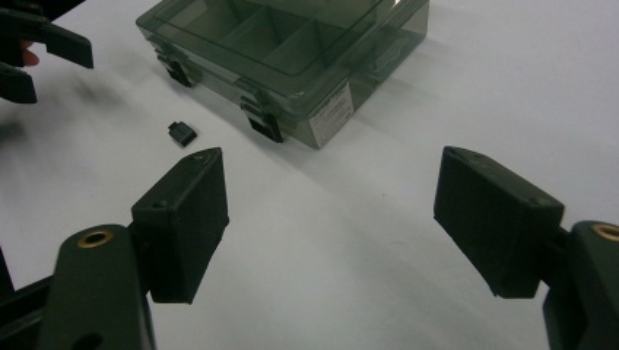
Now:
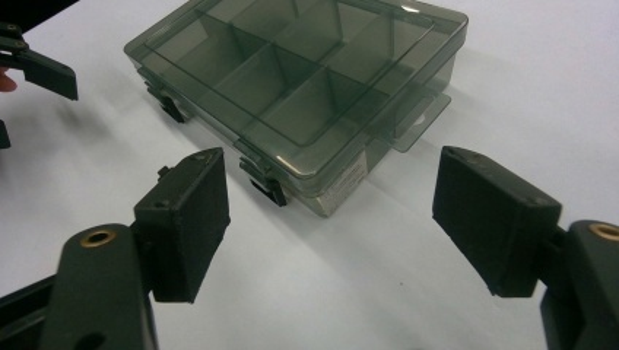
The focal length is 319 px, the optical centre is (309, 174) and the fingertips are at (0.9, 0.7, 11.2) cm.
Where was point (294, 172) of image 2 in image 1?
[285, 95]
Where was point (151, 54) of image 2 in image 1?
[162, 25]
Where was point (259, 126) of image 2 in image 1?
[257, 66]
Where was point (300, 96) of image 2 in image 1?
[292, 43]
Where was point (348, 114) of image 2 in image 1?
[331, 49]
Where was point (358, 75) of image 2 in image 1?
[339, 22]
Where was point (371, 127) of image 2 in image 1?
[352, 61]
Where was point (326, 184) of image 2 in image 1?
[315, 108]
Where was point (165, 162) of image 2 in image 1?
[175, 119]
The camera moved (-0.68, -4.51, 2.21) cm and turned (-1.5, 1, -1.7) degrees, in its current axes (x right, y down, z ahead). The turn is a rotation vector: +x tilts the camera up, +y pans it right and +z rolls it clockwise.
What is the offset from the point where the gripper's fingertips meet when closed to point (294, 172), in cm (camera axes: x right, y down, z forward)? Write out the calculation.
Match in image 1: (285, 95)
Lens distortion: small
Corrected for the turn = (285, 95) rotated by (1.5, -1, 1.7) degrees = (282, 85)
Disparity in y = 85 − 172 = -87 px
Pixels from centre = 85 − 174 = -89 px
Depth = (focal length × move down − pixels from centre × move ahead) / disparity = (319 × (-4.51) − (-89) × 2.21) / (-87) = (-1438.69 − (-196.69)) / (-87) = -1242 / (-87) = 14.3 cm
Right of the camera = (x − centre x) × depth / focal length = (294 − 309) × 14.3 / 319 = -0.7 cm
Down from the camera = (y − centre y) × depth / focal length = (172 − 174) × 14.3 / 319 = -0.1 cm
Offset = (right, down, depth) − fingertips = (-0.7, -0.1, 14.3) − (0.9, 0.7, 11.2) = (-1.6, -0.8, 3.1) cm
Would the fingertips close on that exact spot? no
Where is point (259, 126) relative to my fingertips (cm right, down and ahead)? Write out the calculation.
Match in image 1: (257, 66)
Lens distortion: small
Corrected for the turn = (257, 66) rotated by (1.5, -1, 1.7) degrees = (254, 55)
Disparity in y = 55 − 126 = -71 px
Pixels from centre = 55 − 174 = -119 px
Depth = (focal length × move down − pixels from centre × move ahead) / disparity = (319 × (-4.51) − (-119) × 2.21) / (-71) = (-1438.69 − (-262.99)) / (-71) = -1175.7 / (-71) = 16.6 cm
Right of the camera = (x − centre x) × depth / focal length = (259 − 309) × 16.6 / 319 = -2.6 cm
Down from the camera = (y − centre y) × depth / focal length = (126 − 174) × 16.6 / 319 = -2.5 cm
Offset = (right, down, depth) − fingertips = (-2.6, -2.5, 16.6) − (0.9, 0.7, 11.2) = (-3.5, -3.2, 5.4) cm
Would the fingertips close on that exact spot? no
